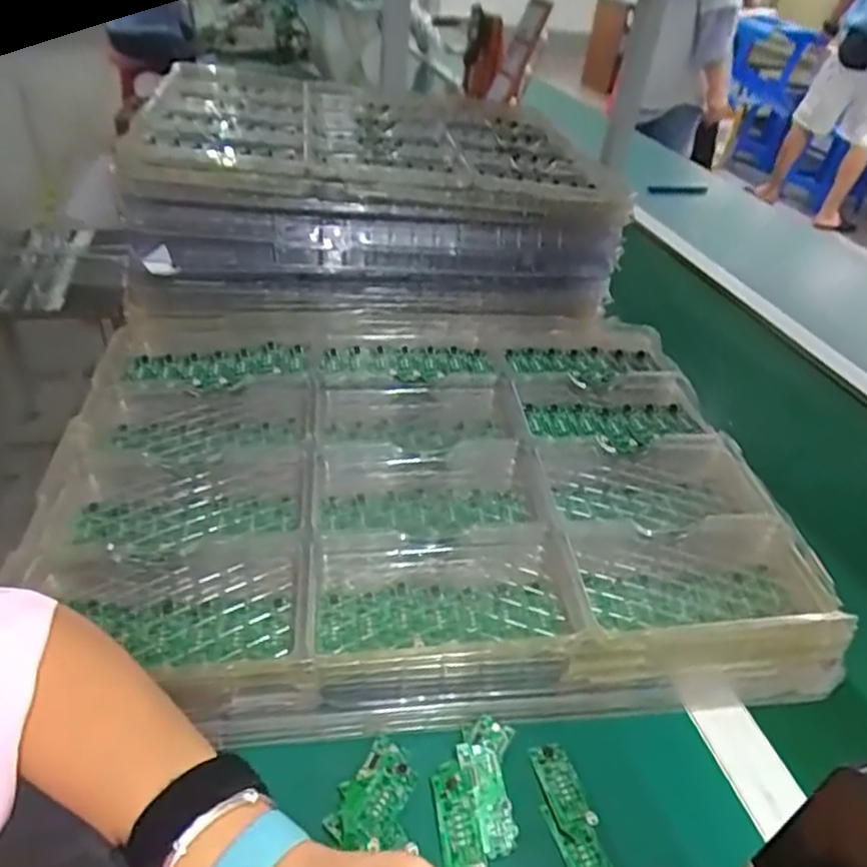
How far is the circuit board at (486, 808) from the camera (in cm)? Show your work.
Edge pixels: (474, 744), (505, 856)
Real span ≈ 6.8 cm
Span in the image = √((505 − 474)² + (856 − 744)²) = 116 px
Focal length ≈ 670 px
Distance = focal length × real span ÷ span in the image = 670 × 6.8 ÷ 116 = 39.3 cm
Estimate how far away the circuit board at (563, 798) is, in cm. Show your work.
Edge pixels: (541, 745), (585, 839)
Real span ≈ 6.2 cm
Span in the image = √((585 − 541)² + (839 − 745)²) = 104 px
Distance = focal length × real span ÷ span in the image = 670 × 6.2 ÷ 104 = 39.9 cm
